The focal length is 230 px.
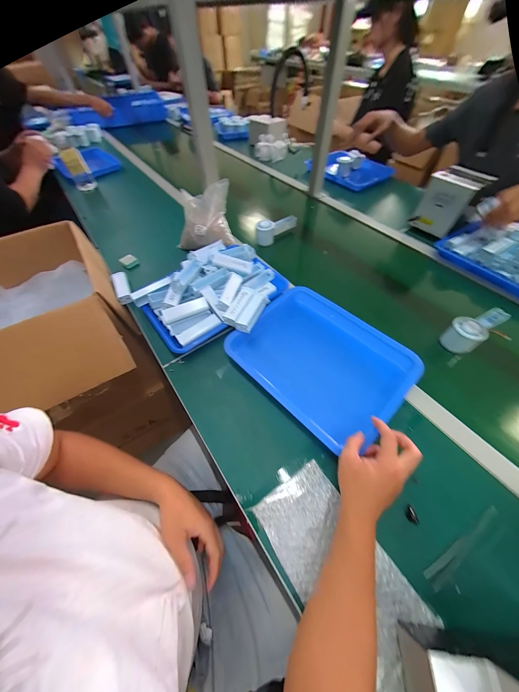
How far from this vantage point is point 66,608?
189 millimetres

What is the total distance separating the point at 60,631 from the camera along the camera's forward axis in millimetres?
175

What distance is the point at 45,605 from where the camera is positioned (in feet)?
0.583

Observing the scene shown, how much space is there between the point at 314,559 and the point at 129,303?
2.137 feet

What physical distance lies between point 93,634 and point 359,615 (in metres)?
0.263

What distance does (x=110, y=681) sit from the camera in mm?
177

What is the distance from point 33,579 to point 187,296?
50.5 centimetres

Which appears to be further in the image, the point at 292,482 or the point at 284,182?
the point at 284,182

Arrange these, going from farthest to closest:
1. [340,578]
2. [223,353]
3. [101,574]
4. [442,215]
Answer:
[442,215], [223,353], [340,578], [101,574]

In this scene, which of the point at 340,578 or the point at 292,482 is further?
the point at 292,482

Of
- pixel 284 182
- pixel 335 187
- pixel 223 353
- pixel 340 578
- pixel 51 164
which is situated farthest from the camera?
pixel 284 182

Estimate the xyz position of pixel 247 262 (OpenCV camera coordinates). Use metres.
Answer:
(-0.030, -0.216, 0.600)

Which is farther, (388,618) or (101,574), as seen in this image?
(388,618)

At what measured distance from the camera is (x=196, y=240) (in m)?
0.653

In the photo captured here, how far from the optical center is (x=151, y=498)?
0.382 meters

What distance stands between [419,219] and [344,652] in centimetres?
99.5

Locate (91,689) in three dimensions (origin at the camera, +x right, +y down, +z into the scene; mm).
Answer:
(-120, 245, 166)

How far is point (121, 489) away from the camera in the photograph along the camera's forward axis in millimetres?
380

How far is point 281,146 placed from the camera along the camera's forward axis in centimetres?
113.7

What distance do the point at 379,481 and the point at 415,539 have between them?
0.378 feet

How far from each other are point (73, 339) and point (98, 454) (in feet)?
0.815

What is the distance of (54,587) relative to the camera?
19.0cm

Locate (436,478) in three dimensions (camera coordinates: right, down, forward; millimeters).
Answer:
(282, 211, 369)
